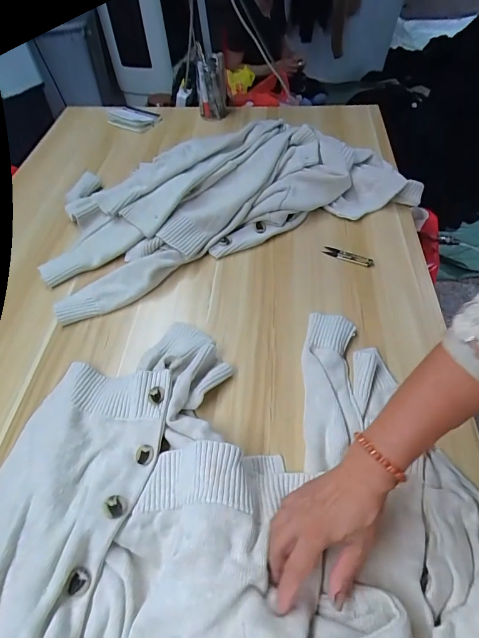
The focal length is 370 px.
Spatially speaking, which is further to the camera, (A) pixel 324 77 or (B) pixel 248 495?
(A) pixel 324 77

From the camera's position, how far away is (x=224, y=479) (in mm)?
430

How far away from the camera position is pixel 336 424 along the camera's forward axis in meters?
0.52

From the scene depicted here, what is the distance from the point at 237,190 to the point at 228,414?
0.50 m

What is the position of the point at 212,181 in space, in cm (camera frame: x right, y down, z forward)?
(-5.8, -29.2, 77.3)

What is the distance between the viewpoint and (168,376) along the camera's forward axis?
53.7 centimetres

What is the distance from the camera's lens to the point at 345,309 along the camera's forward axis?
74.9 centimetres

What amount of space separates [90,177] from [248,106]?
0.55 meters

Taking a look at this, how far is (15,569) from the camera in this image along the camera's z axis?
41.7 centimetres

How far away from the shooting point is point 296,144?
0.83 m

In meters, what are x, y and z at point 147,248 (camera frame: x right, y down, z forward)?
(-0.184, -0.140, 0.728)

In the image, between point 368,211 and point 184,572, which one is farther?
point 368,211

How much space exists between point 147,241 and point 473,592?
0.70 m

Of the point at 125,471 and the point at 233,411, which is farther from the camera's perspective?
the point at 233,411

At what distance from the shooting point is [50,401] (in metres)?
0.54

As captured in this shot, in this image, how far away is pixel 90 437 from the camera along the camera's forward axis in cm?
51.8

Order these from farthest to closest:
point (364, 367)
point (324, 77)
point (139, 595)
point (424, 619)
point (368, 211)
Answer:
point (324, 77)
point (368, 211)
point (364, 367)
point (139, 595)
point (424, 619)

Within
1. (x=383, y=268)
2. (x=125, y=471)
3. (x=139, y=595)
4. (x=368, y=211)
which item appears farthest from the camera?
(x=368, y=211)

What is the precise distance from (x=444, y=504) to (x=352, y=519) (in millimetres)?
160

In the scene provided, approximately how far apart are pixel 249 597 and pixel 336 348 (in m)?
0.35

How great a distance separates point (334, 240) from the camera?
756 mm

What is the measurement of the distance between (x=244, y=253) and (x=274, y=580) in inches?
21.88

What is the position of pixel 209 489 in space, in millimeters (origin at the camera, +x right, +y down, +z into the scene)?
(-34, 197, 421)
